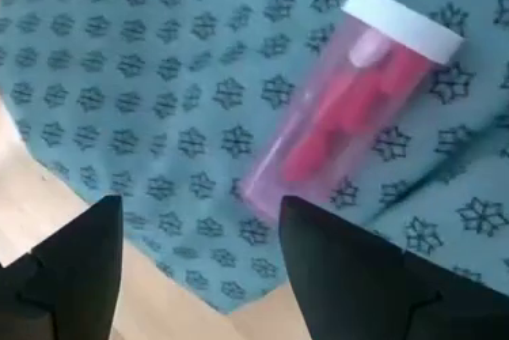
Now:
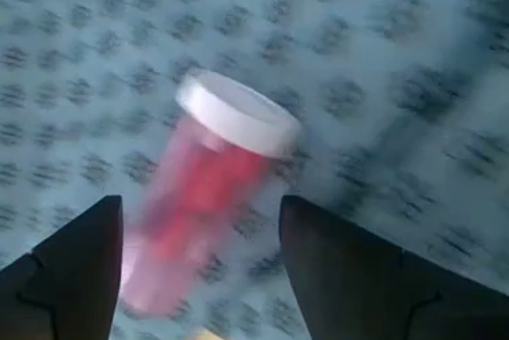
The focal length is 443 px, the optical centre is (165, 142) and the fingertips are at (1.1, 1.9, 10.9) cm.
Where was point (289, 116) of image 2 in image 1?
[453, 32]
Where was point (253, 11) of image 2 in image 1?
out of view
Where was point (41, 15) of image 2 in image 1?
out of view
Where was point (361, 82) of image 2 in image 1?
out of view
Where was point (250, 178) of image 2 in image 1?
[410, 89]
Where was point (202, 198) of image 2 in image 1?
[348, 113]
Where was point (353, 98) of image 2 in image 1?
out of view
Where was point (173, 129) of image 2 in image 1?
[316, 51]
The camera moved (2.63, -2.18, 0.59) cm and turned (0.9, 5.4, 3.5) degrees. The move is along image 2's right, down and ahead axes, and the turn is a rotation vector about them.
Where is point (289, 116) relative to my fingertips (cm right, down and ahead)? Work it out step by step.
Same point in image 1: (453, 32)
Lens distortion: small
Corrected for the turn = (453, 32) rotated by (-0.9, -5.4, -3.5) degrees = (389, 30)
Shift in x = 389 − 289 = 100 px
Pixels from centre = 389 − 165 = 224 px
Depth = (focal length × move right − pixels from centre × move ahead) ÷ shift = (443 × 2.63 − 224 × 0.59) ÷ 100 = (1165.09 − 132.16) ÷ 100 = 1032.93 ÷ 100 = 10.3 cm
Right of the camera = (x − centre x) × depth ÷ focal length = (289 − 165) × 10.3 ÷ 443 = 2.9 cm
Down from the camera = (y − centre y) × depth ÷ focal length = (116 − 142) × 10.3 ÷ 443 = -0.6 cm
From the fingertips = (right, down, depth) − fingertips = (2.9, -0.6, 10.3) − (1.1, 1.9, 10.9) = (1.8, -2.5, -0.6) cm
Between the fingers? no
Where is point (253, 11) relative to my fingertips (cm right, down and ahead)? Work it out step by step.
Same point in image 1: out of view, so can't triangulate
Depth ≈ 11.2 cm
Right of the camera = (x − centre x) × depth ÷ focal length = (253 − 165) × 11.2 ÷ 443 = 2.2 cm
Down from the camera = (y − centre y) × depth ÷ focal length = (11 − 142) × 11.2 ÷ 443 = -3.3 cm
From the fingertips = (right, down, depth) − fingertips = (2.2, -3.3, 11.2) − (1.1, 1.9, 10.9) = (1.1, -5.2, 0.3) cm
Between the fingers? no
